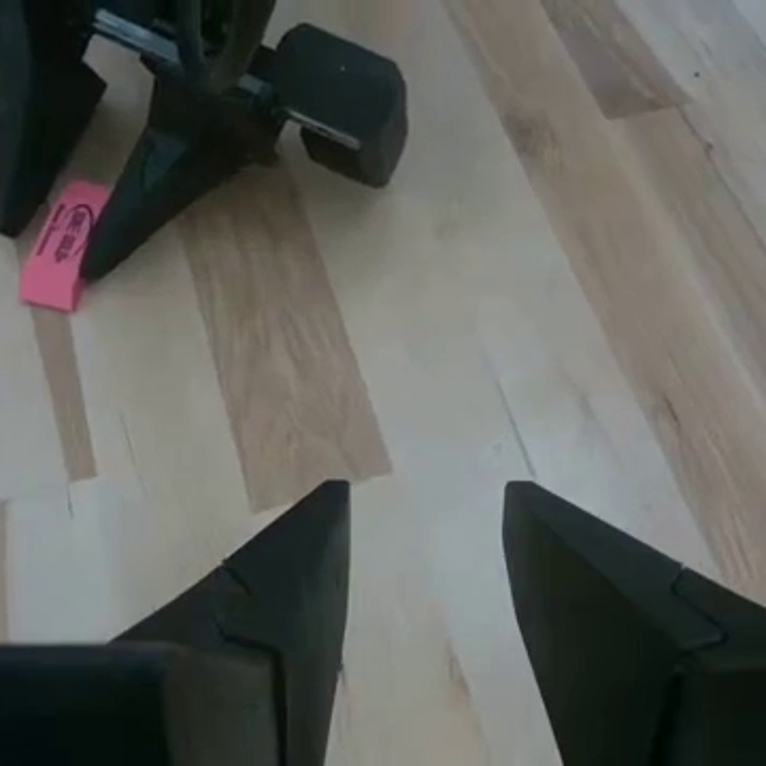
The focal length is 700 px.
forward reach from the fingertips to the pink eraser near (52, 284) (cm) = 14.0
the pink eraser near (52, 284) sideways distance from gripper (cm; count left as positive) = 11.9
